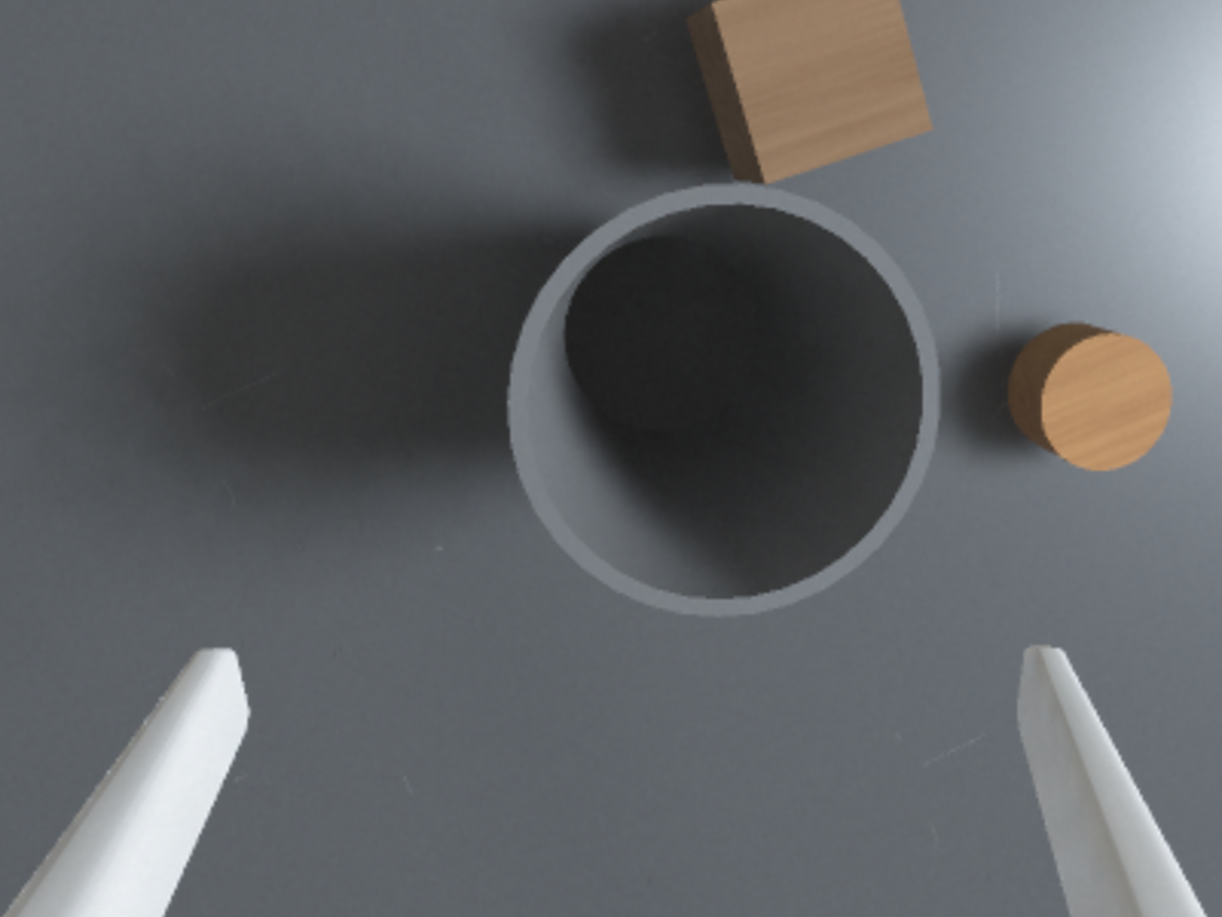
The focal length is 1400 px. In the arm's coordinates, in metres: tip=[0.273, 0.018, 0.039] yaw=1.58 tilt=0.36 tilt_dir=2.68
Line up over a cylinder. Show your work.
Cylinder: at (1089, 395)
Where the gripper would land: (568, 453)
Gap right in the image ≈ 0.118 m
Gap up in the image ≈ 0.001 m
Image right, in the arm's axes = (cos(yaw), sin(yaw)) = (cos(1.58), sin(1.58)) = (-0.009, 1.000)
Image up, in the arm's axes = (-sin(yaw), cos(yaw)) = (-1.000, -0.009)
Move = gap right × image right + gap up × image up = 0.118 × (-0.009, 1.000) + 0.001 × (-1.000, -0.009) = (-0.002, 0.118) m
New position = tip + move = (0.273, 0.018) + (-0.002, 0.118) = (0.271, 0.136) m
Length of the move = √((-0.002)² + 0.118²) = 0.118 m
Lined up before moving (within 0.02 m)? 0.118 ≥ 0.02, so no
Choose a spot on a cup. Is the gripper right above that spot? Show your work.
Cup: at (725, 398)
Where the gripper would land: (568, 453)
Gap right in the image ≈ 0.038 m
Gap up in the image ≈ 0.000 m
Image right, in the arm's axes = (cos(yaw), sin(yaw)) = (cos(1.58), sin(1.58)) = (-0.009, 1.000)
Image up, in the arm's axes = (-sin(yaw), cos(yaw)) = (-1.000, -0.009)
Move = gap right × image right + gap up × image up = 0.038 × (-0.009, 1.000) + 0.000 × (-1.000, -0.009) = (0.000, 0.038) m
New position = tip + move = (0.273, 0.018) + (0.000, 0.038) = (0.273, 0.056) m
Length of the move = √(0.000² + 0.038²) = 0.038 m
Lined up (within 0.02 m)? 0.038 ≥ 0.02, so no
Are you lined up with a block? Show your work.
Block: at (811, 68)
Where the gripper would land: (568, 453)
Gap right in the image ≈ 0.051 m
Gap up in the image ≈ 0.070 m
Image right, in the arm's axes = (cos(yaw), sin(yaw)) = (cos(1.58), sin(1.58)) = (-0.009, 1.000)
Image up, in the arm's axes = (-sin(yaw), cos(yaw)) = (-1.000, -0.009)
Move = gap right × image right + gap up × image up = 0.051 × (-0.009, 1.000) + 0.070 × (-1.000, -0.009) = (-0.070, 0.050) m
New position = tip + move = (0.273, 0.018) + (-0.070, 0.050) = (0.203, 0.068) m
Length of the move = √((-0.070)² + 0.050²) = 0.086 m
Lined up (within 0.02 m)? 0.086 ≥ 0.02, so no
